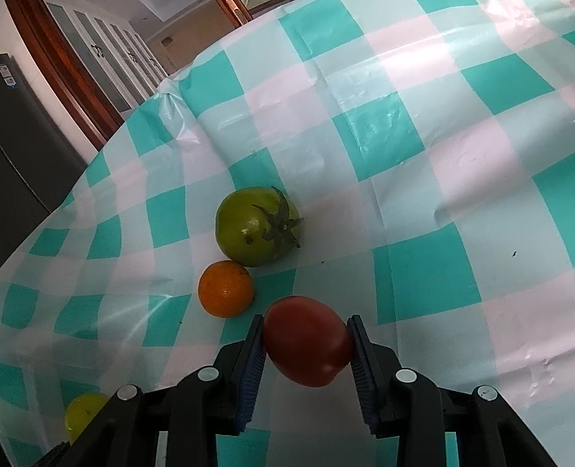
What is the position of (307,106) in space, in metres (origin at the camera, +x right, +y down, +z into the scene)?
(0.015, -0.103, 0.204)

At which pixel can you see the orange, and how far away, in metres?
(226, 289), 0.179 metres

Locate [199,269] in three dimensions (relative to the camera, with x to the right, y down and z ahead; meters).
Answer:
(-0.086, 0.034, 0.256)

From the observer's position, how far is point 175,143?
26.6cm

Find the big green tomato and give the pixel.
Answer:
[83,413]

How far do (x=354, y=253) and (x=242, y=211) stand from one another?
80 millimetres

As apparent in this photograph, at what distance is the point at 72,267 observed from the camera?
27.2 cm

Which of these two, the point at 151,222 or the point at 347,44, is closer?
the point at 347,44

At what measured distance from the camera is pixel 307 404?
11.7 centimetres

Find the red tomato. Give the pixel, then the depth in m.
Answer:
(307, 339), 0.097 m

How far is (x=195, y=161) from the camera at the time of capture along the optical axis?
0.877 feet

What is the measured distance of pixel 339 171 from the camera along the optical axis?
20.8 cm

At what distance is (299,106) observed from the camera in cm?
20.6

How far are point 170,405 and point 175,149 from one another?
26.3 cm

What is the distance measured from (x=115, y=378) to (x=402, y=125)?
0.352 meters

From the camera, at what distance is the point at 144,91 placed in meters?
1.781

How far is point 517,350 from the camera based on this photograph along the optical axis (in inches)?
3.11

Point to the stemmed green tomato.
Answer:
(256, 227)

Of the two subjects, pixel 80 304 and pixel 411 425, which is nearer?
pixel 411 425

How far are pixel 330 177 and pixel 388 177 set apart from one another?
0.046 meters

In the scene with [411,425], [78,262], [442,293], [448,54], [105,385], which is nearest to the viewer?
[411,425]
